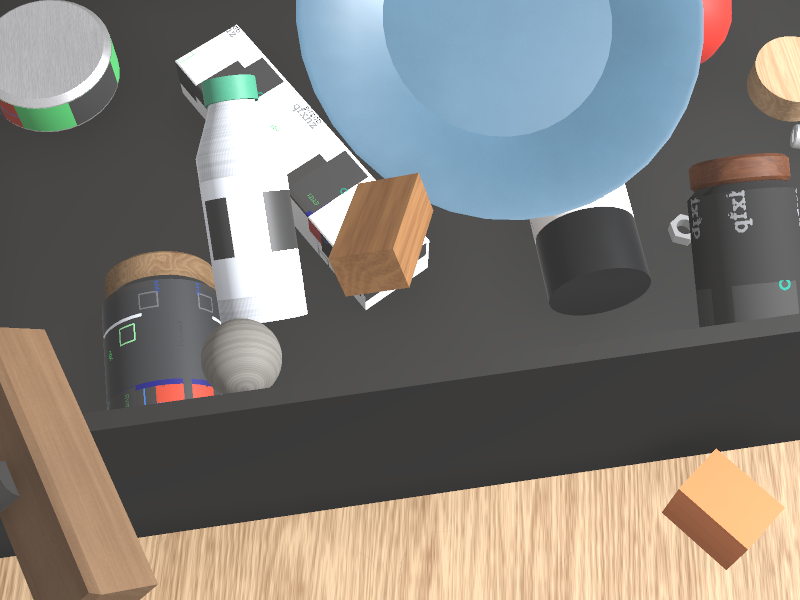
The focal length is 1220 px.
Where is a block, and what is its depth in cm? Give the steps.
Position in the image: (381, 235)
Opposite edges: (343, 222), (421, 246)
Size in the image = √((421 − 343)² + (246 − 222)²) = 82 px
Physical size ≈ 4.1 cm
Depth = focal length × physical size ÷ size in the image = 1220 × 4.1 ÷ 82 = 61.0 cm
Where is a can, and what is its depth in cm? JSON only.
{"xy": [55, 65], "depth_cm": 76.8}
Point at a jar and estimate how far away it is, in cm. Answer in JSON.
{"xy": [744, 238], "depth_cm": 67.4}
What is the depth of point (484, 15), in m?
0.67
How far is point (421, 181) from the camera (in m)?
0.64
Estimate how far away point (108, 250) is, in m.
0.75
